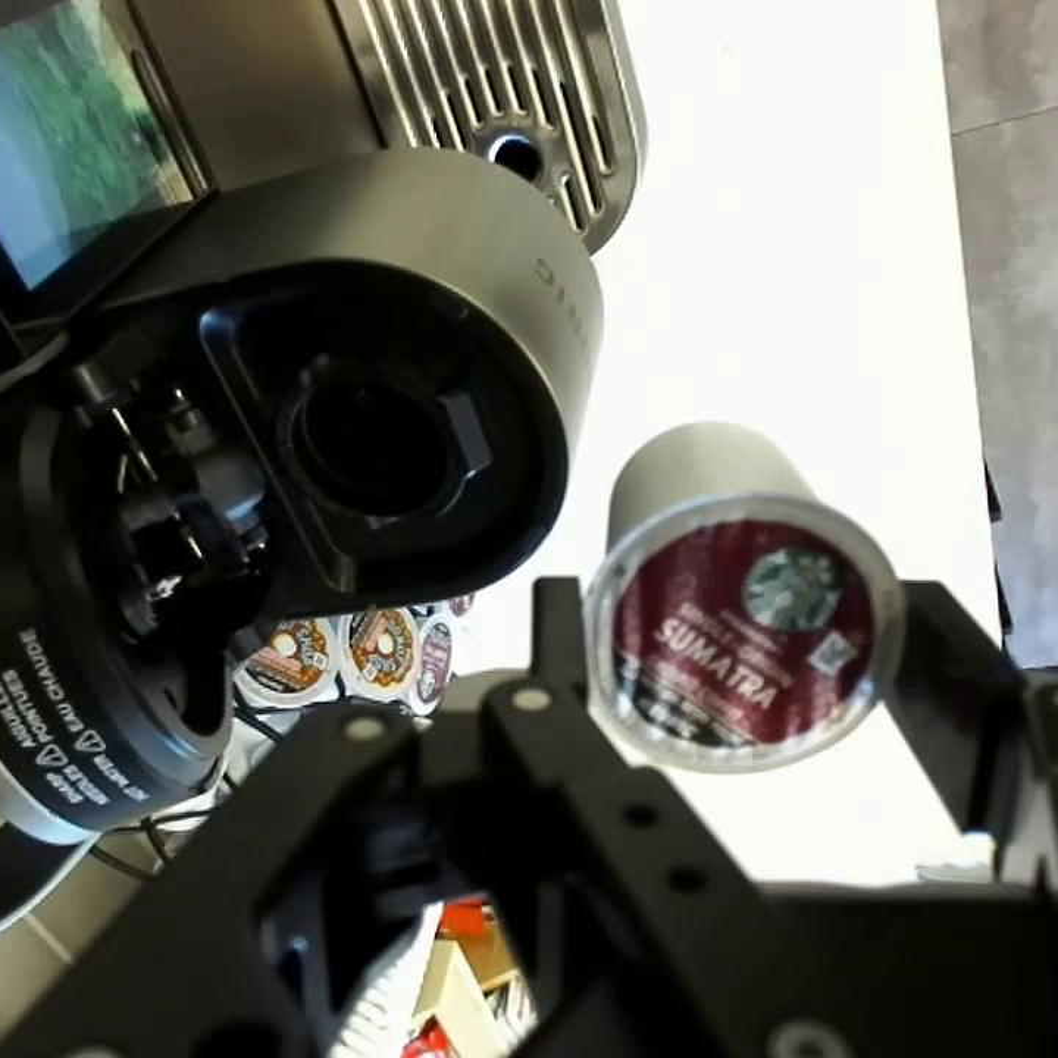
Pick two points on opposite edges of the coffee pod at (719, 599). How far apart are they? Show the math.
Physical span: about 4.5 cm
Opposite edges: (599, 570), (901, 643)
Apparent span = sqrt((901 - 599)^2 + (643 - 570)^2) = 311 px
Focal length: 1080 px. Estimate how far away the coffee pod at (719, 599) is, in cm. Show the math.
Depth = focal length * physical span / apparent span = 1080 * 4.5 / 311 = 15.6 cm
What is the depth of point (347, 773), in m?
0.108
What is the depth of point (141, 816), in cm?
26.3
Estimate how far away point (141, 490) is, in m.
0.306
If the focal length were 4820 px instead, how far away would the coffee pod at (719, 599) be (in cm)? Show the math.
Depth = focal length * physical span / apparent span = 4820 * 4.5 / 311 = 69.7 cm
